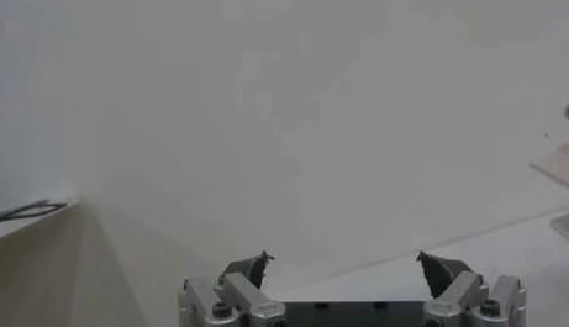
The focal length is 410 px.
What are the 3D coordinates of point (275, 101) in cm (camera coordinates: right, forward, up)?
(-1.2, 63.1, 9.5)

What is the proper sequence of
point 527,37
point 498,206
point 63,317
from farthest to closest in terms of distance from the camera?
point 63,317
point 498,206
point 527,37

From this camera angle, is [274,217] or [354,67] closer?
[354,67]

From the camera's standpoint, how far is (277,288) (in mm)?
695

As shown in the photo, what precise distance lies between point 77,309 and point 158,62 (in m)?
0.455

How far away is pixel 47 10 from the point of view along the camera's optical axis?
2.038 ft

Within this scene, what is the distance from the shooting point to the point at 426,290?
1.813 feet

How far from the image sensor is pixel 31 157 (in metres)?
0.675

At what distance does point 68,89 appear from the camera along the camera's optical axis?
25.44 inches

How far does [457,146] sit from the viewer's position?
629mm

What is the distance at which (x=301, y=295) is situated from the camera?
66.8 cm

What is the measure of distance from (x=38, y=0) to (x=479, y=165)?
711 millimetres

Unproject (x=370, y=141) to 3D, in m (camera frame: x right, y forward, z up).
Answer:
(0.138, 0.636, 0.035)

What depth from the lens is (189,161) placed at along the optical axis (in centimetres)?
66.0

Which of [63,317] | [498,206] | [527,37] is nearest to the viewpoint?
[527,37]

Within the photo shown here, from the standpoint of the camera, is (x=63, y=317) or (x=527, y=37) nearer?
(x=527, y=37)

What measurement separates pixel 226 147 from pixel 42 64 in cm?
29.6

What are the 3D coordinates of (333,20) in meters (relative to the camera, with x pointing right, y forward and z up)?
(0.074, 0.599, 0.212)

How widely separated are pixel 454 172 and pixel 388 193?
11.4cm

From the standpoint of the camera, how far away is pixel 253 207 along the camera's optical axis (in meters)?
0.672

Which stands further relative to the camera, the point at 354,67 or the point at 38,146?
the point at 38,146

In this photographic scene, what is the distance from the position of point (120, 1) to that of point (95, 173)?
0.265 m

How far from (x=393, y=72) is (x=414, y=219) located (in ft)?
0.796
